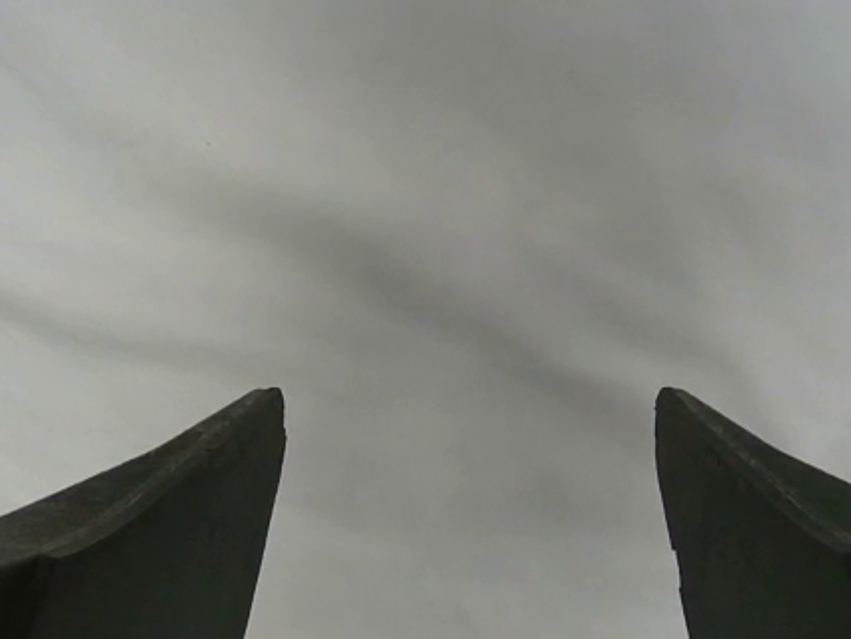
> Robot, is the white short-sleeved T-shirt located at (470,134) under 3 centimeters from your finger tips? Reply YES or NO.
NO.
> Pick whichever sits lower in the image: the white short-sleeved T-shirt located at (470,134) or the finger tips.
The finger tips.
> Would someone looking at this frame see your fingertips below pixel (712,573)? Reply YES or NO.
NO.
